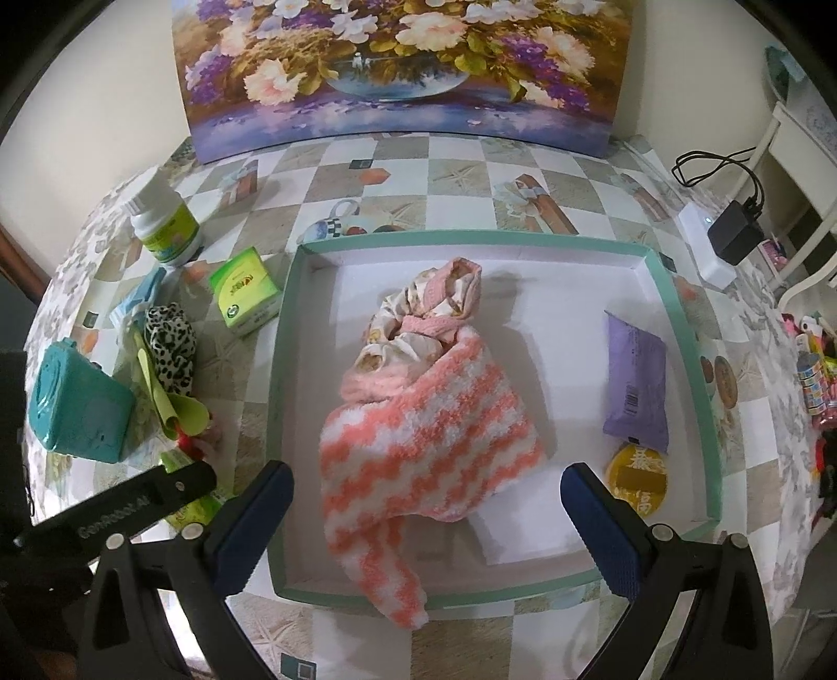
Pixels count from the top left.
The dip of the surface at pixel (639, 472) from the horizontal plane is 2°.
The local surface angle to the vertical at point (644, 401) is 81°.
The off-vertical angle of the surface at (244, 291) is 88°.
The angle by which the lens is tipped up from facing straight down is 27°.
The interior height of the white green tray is 24 millimeters.
